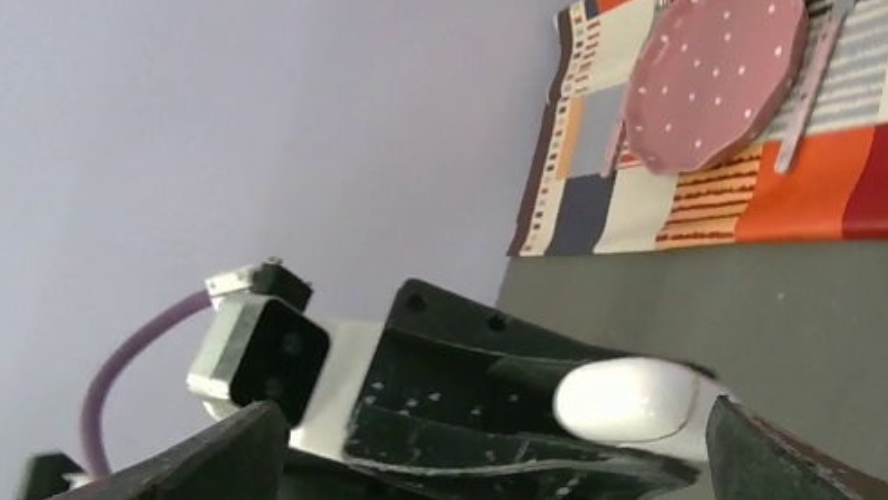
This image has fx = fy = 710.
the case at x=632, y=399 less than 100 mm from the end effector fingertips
Yes
